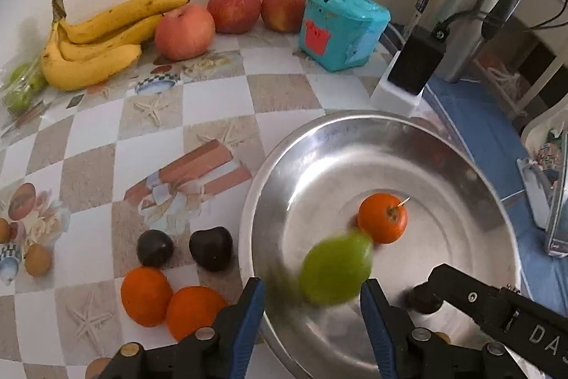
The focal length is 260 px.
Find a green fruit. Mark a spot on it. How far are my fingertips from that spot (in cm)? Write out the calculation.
Where the fingertips would meet: pixel (309, 282), depth: about 13.1 cm
Green fruit: pixel (337, 266), depth: about 14.4 cm
Forward = object depth - fingertip depth = 14.4 - 13.1 = 1.3 cm
Right of the fingertips: about 1.6 cm
Down from the fingertips: about -0.6 cm
Distance = sqrt(forward^2 + right^2 + down^2) = sqrt(1.3^2 + 1.6^2 + (-0.6)^2) = 2.1 cm
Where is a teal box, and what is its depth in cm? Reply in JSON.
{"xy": [342, 28], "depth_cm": 22.0}
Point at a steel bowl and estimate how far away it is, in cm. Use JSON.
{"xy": [306, 193], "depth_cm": 19.8}
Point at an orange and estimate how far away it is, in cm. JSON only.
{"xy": [193, 306], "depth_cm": 12.5}
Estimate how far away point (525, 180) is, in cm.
28.5
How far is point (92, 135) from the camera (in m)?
0.181
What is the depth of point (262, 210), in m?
0.162
